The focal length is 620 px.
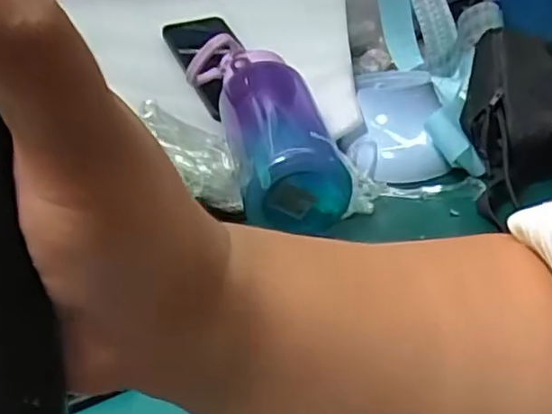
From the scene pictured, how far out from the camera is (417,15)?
83.1 centimetres

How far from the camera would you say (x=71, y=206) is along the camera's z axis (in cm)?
13.8

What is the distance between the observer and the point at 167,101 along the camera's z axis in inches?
26.27

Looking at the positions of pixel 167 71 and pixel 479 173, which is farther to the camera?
pixel 167 71

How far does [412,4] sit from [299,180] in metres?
0.466

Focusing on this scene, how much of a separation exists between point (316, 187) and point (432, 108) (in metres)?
0.191

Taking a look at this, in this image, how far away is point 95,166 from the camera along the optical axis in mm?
139

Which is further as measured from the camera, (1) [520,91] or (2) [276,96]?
(2) [276,96]

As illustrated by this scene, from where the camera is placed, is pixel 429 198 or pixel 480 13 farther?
pixel 480 13

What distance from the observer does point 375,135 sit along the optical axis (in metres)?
0.601

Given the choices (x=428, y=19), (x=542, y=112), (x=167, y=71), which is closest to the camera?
(x=542, y=112)

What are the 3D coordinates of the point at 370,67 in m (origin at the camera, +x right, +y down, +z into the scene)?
(0.132, -0.196, 0.862)

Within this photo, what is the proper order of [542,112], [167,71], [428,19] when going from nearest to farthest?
[542,112] → [167,71] → [428,19]

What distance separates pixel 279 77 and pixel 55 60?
1.578 ft

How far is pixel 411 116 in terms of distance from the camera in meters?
0.594

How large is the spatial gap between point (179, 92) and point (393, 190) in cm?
26.3

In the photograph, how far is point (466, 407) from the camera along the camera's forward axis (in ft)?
0.673

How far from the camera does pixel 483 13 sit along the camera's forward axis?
34.25 inches

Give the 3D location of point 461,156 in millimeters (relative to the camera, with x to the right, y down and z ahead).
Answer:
(170, -47, 563)

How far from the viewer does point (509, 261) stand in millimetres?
251

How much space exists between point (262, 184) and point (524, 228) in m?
0.246

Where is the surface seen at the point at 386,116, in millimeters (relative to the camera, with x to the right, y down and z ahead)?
(106, -86, 588)
